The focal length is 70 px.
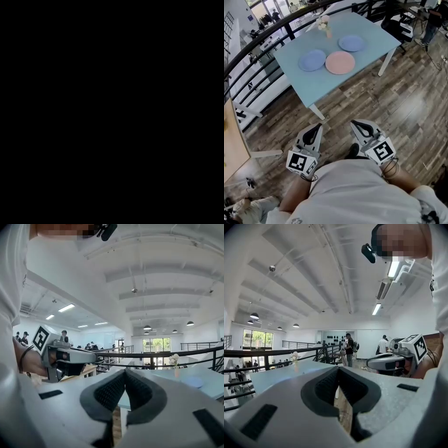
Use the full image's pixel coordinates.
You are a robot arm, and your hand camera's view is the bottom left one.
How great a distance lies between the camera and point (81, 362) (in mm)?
174

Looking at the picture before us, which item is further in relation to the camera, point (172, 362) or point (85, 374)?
point (85, 374)

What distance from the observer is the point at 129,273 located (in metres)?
1.999

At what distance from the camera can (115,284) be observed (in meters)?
2.757

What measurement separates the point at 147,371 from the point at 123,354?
0.521 metres

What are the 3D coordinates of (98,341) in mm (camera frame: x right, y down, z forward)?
(-1166, 443, 6423)

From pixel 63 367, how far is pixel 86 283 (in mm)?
2137

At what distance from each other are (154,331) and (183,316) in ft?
9.975

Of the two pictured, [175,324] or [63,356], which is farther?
[175,324]

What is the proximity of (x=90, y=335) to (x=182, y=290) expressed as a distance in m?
7.645

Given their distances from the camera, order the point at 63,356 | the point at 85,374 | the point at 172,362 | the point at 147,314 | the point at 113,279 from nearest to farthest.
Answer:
the point at 63,356 → the point at 172,362 → the point at 85,374 → the point at 113,279 → the point at 147,314

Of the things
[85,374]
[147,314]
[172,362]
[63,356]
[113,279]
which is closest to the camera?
[63,356]

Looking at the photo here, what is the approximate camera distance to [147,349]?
259.21 inches

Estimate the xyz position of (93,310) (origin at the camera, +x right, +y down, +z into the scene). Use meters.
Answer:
(-0.585, -0.751, 2.126)

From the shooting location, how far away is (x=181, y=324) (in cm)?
526.5

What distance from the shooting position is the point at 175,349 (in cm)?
546.9

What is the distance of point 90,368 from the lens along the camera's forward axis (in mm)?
1310

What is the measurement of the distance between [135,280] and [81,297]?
7.486 ft

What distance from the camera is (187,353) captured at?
803mm

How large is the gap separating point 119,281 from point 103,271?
79.0 centimetres

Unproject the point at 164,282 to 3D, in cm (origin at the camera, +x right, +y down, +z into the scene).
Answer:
(222.2, -241.2, 216.1)

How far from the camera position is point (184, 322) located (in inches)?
191.66

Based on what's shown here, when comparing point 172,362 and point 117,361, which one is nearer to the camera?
point 172,362
